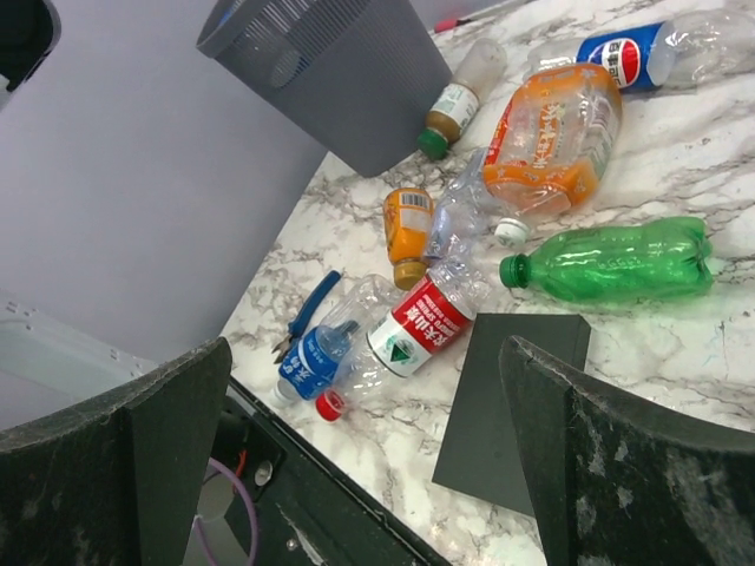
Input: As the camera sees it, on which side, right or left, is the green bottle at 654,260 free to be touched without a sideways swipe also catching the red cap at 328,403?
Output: right
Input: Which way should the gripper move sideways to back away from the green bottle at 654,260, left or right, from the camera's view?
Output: left
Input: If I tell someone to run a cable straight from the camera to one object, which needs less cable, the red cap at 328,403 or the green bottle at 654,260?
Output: the green bottle
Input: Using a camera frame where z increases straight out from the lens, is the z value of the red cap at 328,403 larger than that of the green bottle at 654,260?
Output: yes
